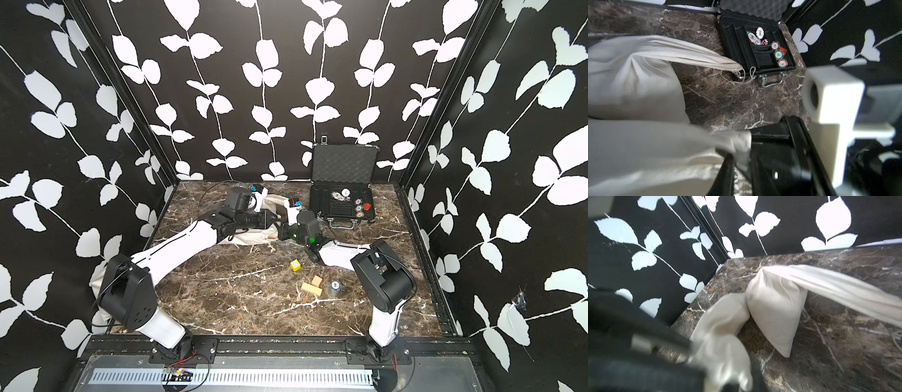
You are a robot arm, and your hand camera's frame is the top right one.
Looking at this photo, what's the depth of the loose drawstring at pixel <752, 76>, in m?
0.322 m
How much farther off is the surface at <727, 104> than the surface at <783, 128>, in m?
0.180 m
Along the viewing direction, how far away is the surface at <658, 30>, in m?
0.279 m
